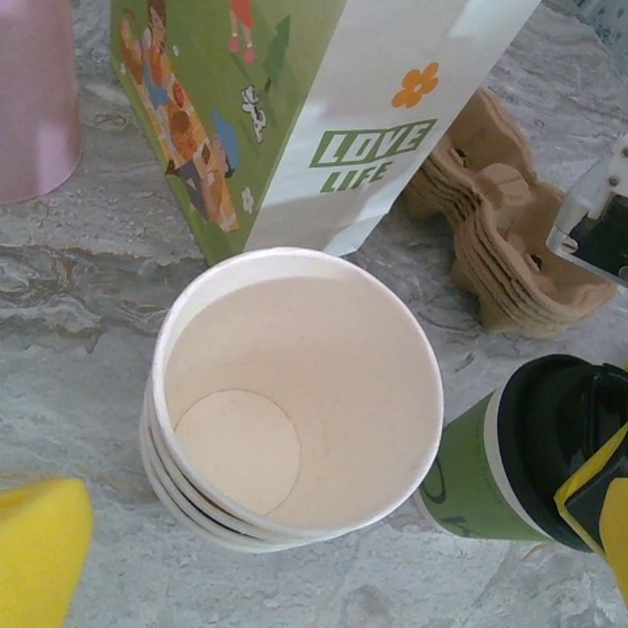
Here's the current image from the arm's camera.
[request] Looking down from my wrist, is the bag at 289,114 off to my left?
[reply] yes
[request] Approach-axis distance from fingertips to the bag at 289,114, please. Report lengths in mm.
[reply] 162 mm
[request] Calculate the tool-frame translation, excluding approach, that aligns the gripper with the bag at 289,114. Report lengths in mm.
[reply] left 24 mm, then up 55 mm
